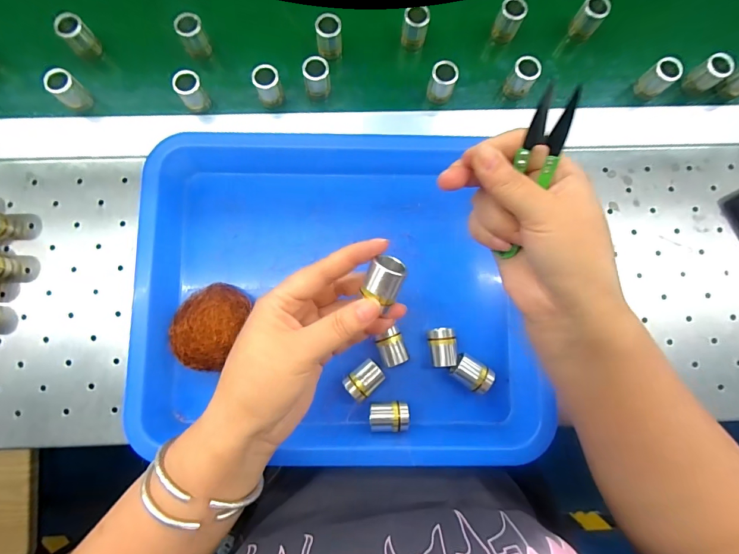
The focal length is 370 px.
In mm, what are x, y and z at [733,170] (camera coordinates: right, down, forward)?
(337, -99, 356)

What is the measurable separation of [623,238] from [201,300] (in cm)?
36.7

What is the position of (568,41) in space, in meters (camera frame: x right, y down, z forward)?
(0.199, -0.237, 0.381)

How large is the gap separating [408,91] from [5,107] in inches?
14.62

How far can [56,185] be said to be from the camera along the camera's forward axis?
32.3 centimetres

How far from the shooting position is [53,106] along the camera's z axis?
0.336m

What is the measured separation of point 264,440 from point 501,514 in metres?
0.151

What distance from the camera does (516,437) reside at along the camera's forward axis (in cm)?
29.2

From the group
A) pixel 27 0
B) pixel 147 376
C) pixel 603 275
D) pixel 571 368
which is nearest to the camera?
pixel 603 275

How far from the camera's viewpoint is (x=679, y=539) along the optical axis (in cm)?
22.5

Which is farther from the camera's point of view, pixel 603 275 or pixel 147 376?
pixel 147 376

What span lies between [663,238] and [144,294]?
0.445 m

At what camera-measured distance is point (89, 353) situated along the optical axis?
0.309 metres

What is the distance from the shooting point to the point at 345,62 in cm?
36.5

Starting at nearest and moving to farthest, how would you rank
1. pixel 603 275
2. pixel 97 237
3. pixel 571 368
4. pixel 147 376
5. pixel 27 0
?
pixel 603 275 → pixel 571 368 → pixel 147 376 → pixel 97 237 → pixel 27 0

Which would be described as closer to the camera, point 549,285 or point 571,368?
point 549,285

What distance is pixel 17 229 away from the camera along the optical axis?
1.048 feet

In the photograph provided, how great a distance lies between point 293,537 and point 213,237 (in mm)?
231

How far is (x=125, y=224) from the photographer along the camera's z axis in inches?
12.75

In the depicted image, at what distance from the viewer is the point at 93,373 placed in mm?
307

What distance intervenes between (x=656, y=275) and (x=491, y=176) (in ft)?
0.763

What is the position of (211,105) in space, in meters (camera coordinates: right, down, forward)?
(-0.148, -0.161, 0.348)
